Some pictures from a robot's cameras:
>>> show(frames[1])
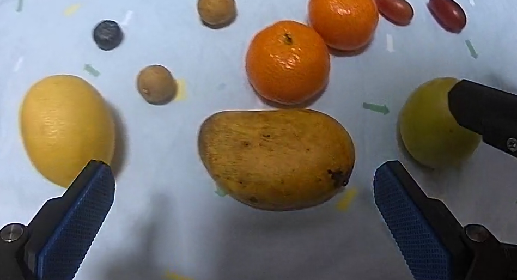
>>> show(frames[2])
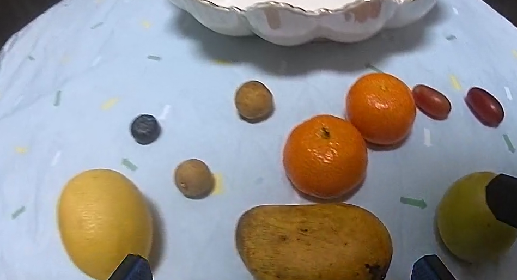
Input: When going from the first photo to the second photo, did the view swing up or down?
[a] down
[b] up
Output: [b]
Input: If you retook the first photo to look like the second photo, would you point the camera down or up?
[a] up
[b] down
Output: [a]
